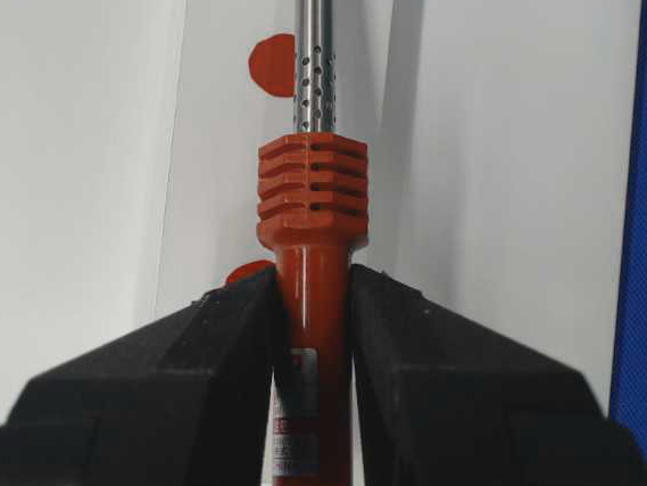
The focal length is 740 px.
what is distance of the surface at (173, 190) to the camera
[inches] 7.8 inches
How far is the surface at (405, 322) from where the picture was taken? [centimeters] 10.7 centimeters
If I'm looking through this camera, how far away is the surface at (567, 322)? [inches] 9.1 inches
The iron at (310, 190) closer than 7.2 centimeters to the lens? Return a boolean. false
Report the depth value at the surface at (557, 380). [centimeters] 8.2 centimeters
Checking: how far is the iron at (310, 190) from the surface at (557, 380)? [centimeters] 7.9 centimeters
